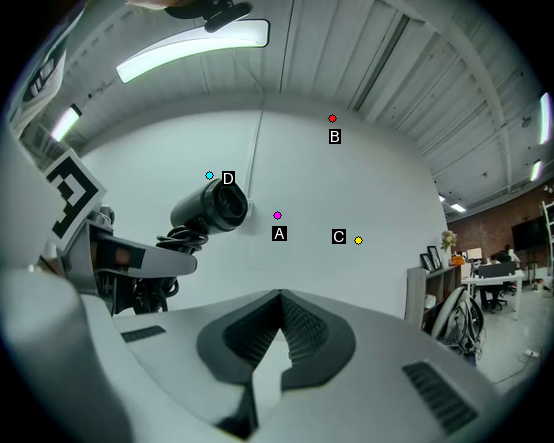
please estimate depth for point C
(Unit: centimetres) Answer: ~61.5 centimetres.
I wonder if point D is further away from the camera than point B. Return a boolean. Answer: False
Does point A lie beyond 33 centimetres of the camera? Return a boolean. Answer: True
